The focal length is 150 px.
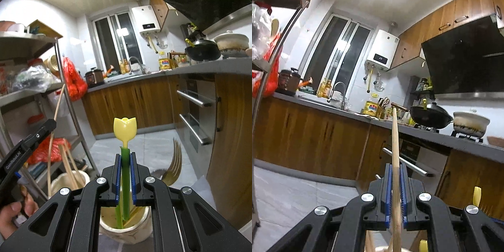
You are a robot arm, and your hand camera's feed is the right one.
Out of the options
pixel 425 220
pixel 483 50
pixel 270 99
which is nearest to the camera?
pixel 425 220

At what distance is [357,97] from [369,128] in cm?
68.2

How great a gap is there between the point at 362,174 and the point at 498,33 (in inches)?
66.63

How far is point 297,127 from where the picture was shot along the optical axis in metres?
1.29

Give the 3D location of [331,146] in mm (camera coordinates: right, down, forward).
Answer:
(-470, 198, 1434)

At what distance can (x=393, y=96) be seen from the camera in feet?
6.41

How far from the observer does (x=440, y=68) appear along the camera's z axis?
1255 millimetres

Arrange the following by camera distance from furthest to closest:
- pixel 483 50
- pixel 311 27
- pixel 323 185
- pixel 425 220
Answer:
1. pixel 311 27
2. pixel 323 185
3. pixel 483 50
4. pixel 425 220

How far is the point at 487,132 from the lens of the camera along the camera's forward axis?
0.91m

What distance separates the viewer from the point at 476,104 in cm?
105.5

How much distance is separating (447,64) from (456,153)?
0.96m

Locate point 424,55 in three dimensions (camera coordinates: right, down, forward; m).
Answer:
(0.458, -0.736, 1.380)

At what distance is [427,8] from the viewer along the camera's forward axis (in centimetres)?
139.6

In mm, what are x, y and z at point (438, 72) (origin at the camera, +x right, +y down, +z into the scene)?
(572, -526, 1299)

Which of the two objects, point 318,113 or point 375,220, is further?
point 318,113

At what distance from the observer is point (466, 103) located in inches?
45.88

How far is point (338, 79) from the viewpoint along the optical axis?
203.4cm

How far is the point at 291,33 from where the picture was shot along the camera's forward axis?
125.6 centimetres

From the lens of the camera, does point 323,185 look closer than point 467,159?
No

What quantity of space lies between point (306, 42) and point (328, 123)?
1155mm

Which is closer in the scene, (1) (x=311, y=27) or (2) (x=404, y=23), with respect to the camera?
(1) (x=311, y=27)

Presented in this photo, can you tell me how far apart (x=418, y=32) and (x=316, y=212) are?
1.93 meters

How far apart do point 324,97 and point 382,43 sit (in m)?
1.08
